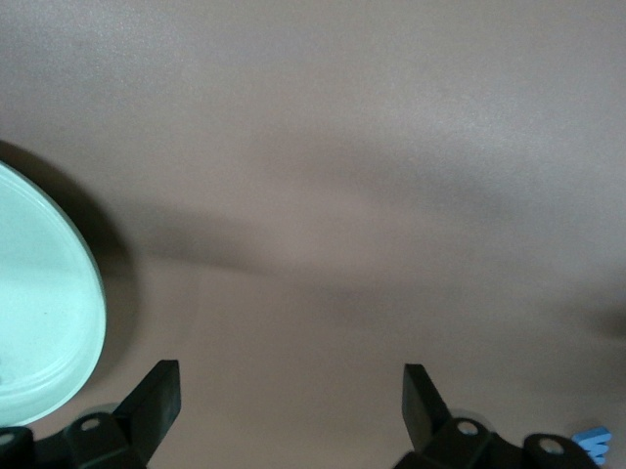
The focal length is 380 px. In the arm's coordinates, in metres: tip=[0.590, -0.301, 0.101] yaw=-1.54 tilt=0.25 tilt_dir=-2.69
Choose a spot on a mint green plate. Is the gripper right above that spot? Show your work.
Mint green plate: at (39, 322)
Going straight down, the gripper lands at: (284, 280)
Gap right in the image ~ -0.167 m
Gap up in the image ~ -0.019 m
Image right, in the arm's axes = (cos(yaw), sin(yaw)) = (cos(-1.54), sin(-1.54)) = (0.031, -1.000)
Image up, in the arm's axes = (-sin(yaw), cos(yaw)) = (1.000, 0.031)
Move = gap right * image right + gap up * image up = -0.167 * (0.031, -1.000) + (-0.019) * (1.000, 0.031) = (-0.024, 0.166) m
New position = tip + move = (0.590, -0.301) + (-0.024, 0.166) = (0.566, -0.135) m
Distance to move = sqrt((-0.024)**2 + 0.166**2) = 0.168 m
Lined up (within 0.02 m)? 0.168 >= 0.02, so no
